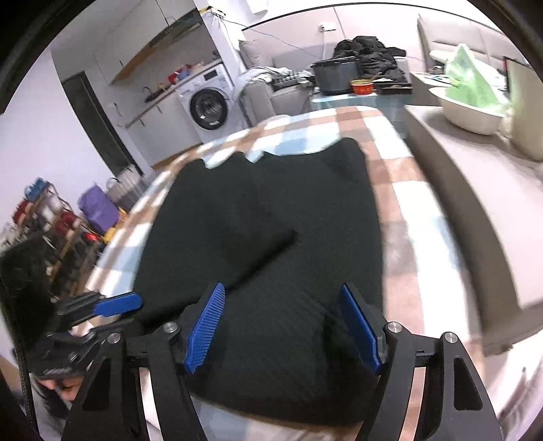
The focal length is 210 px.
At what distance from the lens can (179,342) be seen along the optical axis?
0.066 m

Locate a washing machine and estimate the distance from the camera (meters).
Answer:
[207, 105], 2.093 meters

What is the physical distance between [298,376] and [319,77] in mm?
1403

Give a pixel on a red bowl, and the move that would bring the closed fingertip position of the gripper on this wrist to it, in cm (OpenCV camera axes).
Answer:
(361,87), offset (44.1, -83.4, 73.3)

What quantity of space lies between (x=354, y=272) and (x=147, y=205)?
0.597 metres

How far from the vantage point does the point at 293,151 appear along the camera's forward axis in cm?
40.0

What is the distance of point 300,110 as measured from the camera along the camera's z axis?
1679 millimetres

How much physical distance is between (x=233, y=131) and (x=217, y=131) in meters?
0.212

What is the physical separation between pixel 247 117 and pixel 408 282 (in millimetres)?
2439

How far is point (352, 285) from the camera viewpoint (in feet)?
0.348

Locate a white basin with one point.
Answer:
[468,115]

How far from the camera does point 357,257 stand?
0.168 metres

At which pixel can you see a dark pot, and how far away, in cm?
(335, 78), 94.2 cm

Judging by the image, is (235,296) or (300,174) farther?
(300,174)

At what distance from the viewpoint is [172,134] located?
8.285 ft

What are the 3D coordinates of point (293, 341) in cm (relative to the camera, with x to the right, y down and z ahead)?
(1.0, 8.0, 14.1)

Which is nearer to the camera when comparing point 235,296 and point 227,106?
point 235,296

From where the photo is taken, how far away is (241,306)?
0.593 feet

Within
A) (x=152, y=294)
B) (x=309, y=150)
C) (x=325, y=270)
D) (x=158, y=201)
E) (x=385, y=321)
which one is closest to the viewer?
(x=385, y=321)

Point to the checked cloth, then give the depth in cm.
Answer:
(400,189), 23.4 cm

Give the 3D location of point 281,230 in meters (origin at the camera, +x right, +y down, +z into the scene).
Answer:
(0.002, -0.004, 0.216)

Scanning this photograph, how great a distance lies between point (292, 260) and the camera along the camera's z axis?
195 millimetres
